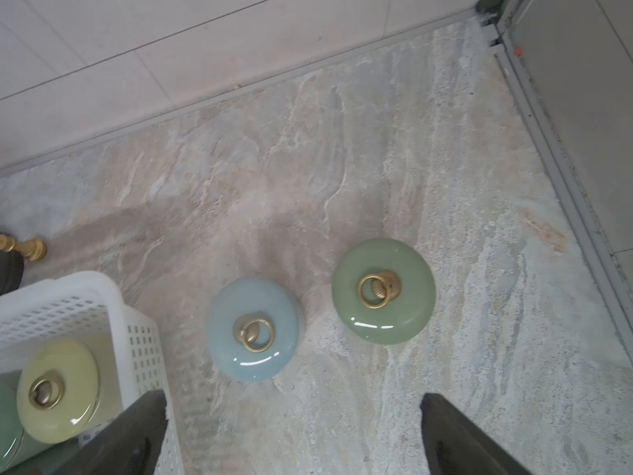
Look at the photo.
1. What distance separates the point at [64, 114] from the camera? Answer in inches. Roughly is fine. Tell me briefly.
The distance from the camera to the point at [64, 114] is 13 in.
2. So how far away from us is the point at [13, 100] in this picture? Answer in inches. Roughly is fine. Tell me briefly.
The distance between the lens and the point at [13, 100] is 12 in.
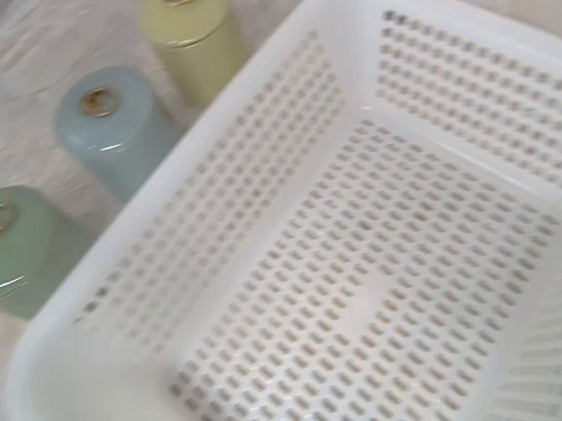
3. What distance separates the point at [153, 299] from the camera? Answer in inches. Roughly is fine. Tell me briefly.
The distance from the camera to the point at [153, 299] is 14 in.
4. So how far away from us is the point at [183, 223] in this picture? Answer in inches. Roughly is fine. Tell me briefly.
The distance between the lens and the point at [183, 223] is 14 in.
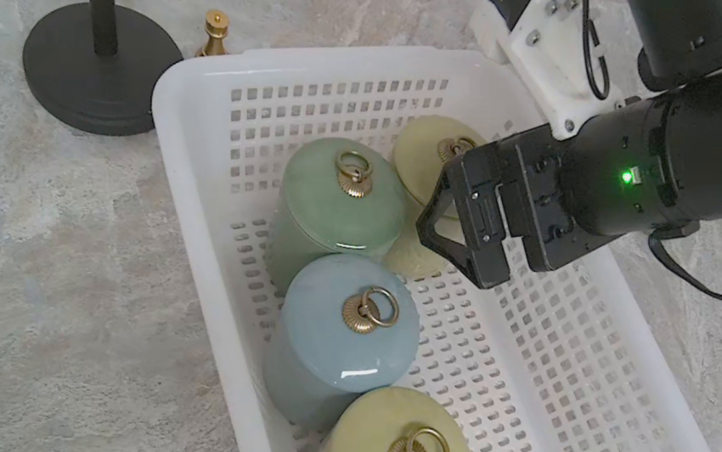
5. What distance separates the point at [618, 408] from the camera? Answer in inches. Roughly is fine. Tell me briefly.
The distance from the camera to the point at [618, 408] is 14 in.
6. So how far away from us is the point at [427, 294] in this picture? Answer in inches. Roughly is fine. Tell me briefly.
The distance between the lens and the point at [427, 294] is 17 in.
